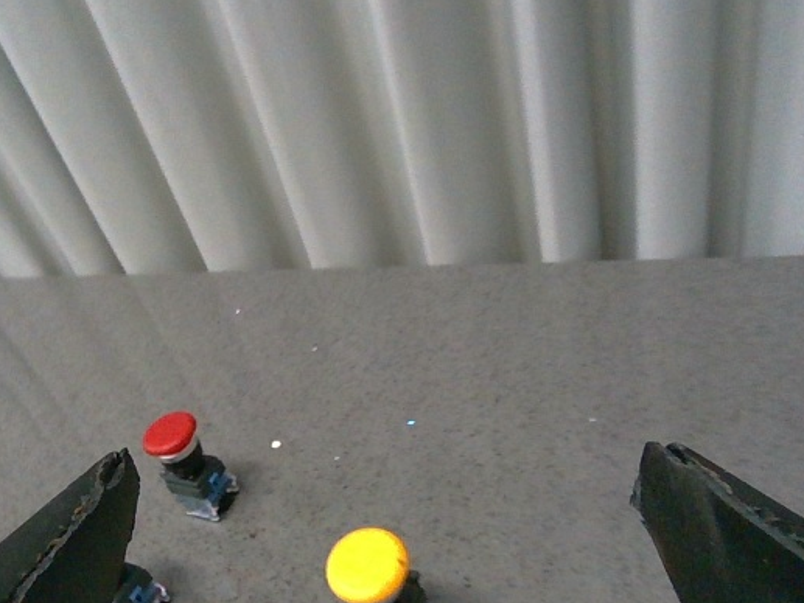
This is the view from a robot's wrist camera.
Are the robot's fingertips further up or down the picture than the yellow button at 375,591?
up

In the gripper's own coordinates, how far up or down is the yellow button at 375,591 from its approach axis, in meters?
down by 0.164 m

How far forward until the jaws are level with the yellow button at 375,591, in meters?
about 0.099 m

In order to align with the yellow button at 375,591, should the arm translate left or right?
right

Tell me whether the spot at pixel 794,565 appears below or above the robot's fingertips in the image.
below

